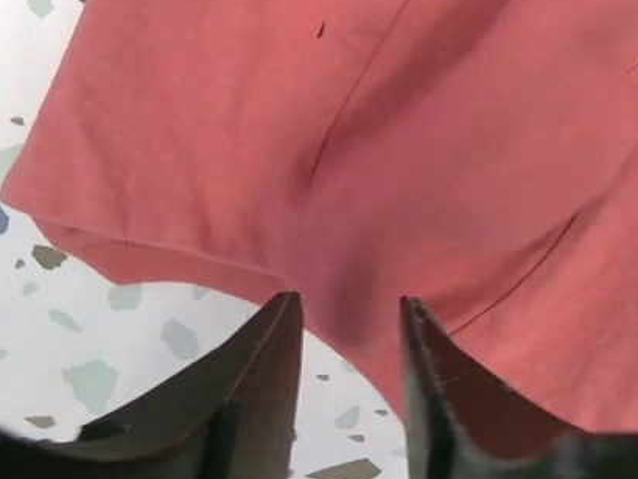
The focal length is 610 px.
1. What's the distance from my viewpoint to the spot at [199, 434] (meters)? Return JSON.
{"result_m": 0.072}
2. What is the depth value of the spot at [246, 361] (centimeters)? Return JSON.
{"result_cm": 10.1}
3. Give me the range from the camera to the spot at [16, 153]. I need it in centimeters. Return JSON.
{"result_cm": 23.9}
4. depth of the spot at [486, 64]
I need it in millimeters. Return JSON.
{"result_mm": 181}
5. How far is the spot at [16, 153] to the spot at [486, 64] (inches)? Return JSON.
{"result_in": 6.9}
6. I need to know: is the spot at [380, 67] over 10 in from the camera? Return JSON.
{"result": false}
